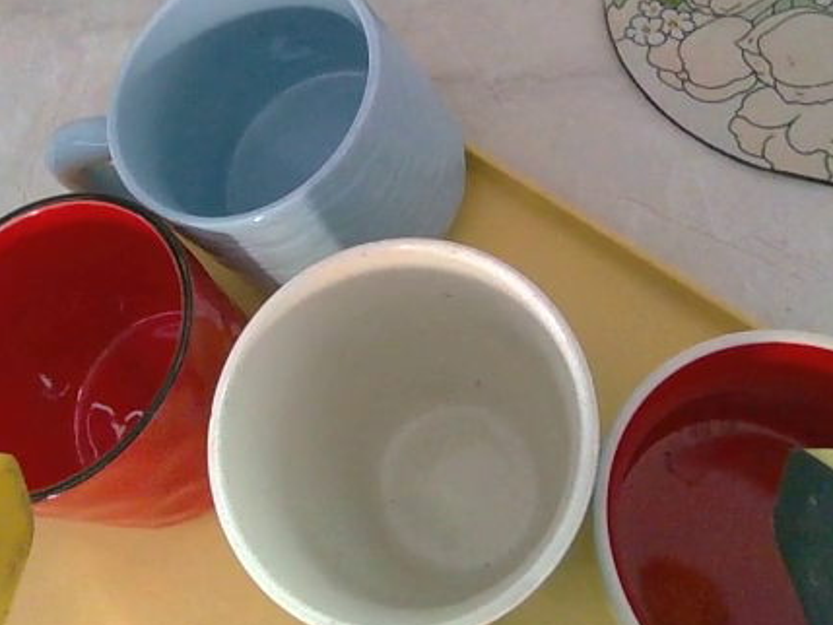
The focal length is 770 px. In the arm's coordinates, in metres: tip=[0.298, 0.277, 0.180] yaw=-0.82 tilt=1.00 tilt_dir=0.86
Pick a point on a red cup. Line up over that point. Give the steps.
Red cup: pixel (41, 338)
Spot straight below the gripper: (492, 584)
Offset right in the picture ≈ -0.145 m
Offset up in the picture ≈ 0.075 m
Picture right, in the arm's axes = (cos(yaw), sin(yaw)) = (cos(-0.82), sin(-0.82)) = (0.682, -0.731)
Picture up, in the arm's axes = (-sin(yaw), cos(yaw)) = (0.731, 0.682)
Move = offset right × picture right + offset up × picture up = -0.145 × (0.682, -0.731) + 0.075 × (0.731, 0.682) = (-0.044, 0.157) m
Target = tip + move = (0.298, 0.277) + (-0.044, 0.157) = (0.254, 0.434) m
Length of the move = √((-0.044)² + 0.157²) = 0.163 m
Lined up to begin with (within 0.02 m)? 0.163 ≥ 0.02, so no
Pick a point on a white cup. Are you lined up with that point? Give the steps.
White cup: pixel (400, 435)
Spot straight below the gripper: (492, 584)
Offset right in the picture ≈ -0.028 m
Offset up in the picture ≈ 0.045 m
Picture right, in the arm's axes = (cos(yaw), sin(yaw)) = (cos(-0.82), sin(-0.82)) = (0.682, -0.731)
Picture up, in the arm's axes = (-sin(yaw), cos(yaw)) = (0.731, 0.682)
Move = offset right × picture right + offset up × picture up = -0.028 × (0.682, -0.731) + 0.045 × (0.731, 0.682) = (0.014, 0.051) m
Target = tip + move = (0.298, 0.277) + (0.014, 0.051) = (0.312, 0.328) m
Length of the move = √(0.014² + 0.051²) = 0.053 m
Lined up (within 0.02 m)? 0.053 ≥ 0.02, so no
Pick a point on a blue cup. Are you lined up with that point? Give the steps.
Blue cup: pixel (265, 107)
Spot straight below the gripper: (492, 584)
Offset right in the picture ≈ -0.080 m
Offset up in the picture ≈ 0.176 m
Picture right, in the arm's axes = (cos(yaw), sin(yaw)) = (cos(-0.82), sin(-0.82)) = (0.682, -0.731)
Picture up, in the arm's axes = (-sin(yaw), cos(yaw)) = (0.731, 0.682)
Move = offset right × picture right + offset up × picture up = -0.080 × (0.682, -0.731) + 0.176 × (0.731, 0.682) = (0.074, 0.179) m
Target = tip + move = (0.298, 0.277) + (0.074, 0.179) = (0.372, 0.456) m
Length of the move = √(0.074² + 0.179²) = 0.194 m
Lined up (within 0.02 m)? 0.194 ≥ 0.02, so no
